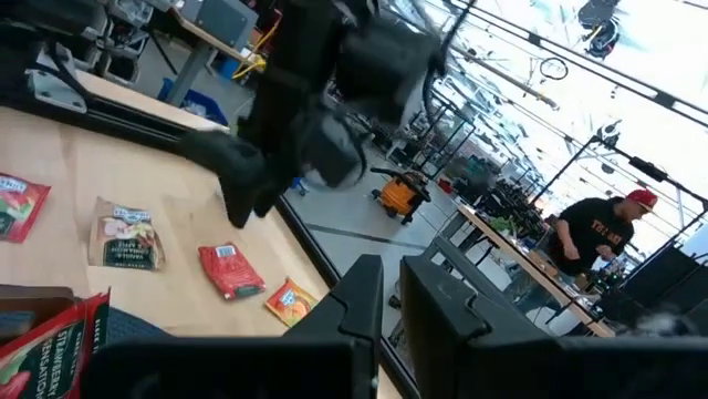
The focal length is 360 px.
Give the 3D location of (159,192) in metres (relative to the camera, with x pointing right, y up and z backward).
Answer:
(-0.247, 0.010, -0.447)

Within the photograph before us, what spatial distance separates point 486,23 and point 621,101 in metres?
1.71

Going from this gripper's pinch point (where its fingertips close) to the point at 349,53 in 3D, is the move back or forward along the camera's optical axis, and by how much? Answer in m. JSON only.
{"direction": "forward", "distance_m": 0.170}

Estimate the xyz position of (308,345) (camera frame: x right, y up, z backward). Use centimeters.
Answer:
(-0.5, -1.4, -3.4)

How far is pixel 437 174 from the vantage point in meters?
4.40

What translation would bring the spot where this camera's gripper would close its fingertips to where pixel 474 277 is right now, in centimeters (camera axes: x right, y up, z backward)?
(88.6, -56.5, -259.4)

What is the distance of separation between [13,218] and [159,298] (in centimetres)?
13.1

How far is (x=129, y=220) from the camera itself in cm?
35.3

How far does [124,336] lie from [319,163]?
206mm

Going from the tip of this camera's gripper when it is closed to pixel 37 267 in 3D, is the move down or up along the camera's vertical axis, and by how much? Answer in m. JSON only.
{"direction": "down", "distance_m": 0.034}

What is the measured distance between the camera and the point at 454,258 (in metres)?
2.76

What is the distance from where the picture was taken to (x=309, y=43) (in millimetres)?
284

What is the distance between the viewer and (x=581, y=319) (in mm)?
2085

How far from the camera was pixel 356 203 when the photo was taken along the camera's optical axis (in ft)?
12.27

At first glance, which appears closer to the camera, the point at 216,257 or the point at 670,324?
the point at 216,257

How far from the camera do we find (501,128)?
4.04 metres

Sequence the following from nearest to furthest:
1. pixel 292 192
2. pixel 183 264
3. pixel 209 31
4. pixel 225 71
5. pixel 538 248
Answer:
1. pixel 183 264
2. pixel 209 31
3. pixel 538 248
4. pixel 292 192
5. pixel 225 71

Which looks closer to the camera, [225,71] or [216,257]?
[216,257]

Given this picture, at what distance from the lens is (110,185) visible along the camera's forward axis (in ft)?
1.31

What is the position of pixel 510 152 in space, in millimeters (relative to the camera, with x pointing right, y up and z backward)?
(1734, 539, -3989)

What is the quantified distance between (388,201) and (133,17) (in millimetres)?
2996

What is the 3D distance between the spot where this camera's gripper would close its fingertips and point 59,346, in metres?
0.18

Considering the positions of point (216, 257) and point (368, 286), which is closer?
point (368, 286)

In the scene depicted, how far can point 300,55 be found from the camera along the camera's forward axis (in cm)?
28.7

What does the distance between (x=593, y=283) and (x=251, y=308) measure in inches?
106.40

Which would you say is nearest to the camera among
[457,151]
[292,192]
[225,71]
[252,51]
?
[252,51]

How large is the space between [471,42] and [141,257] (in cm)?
462.6
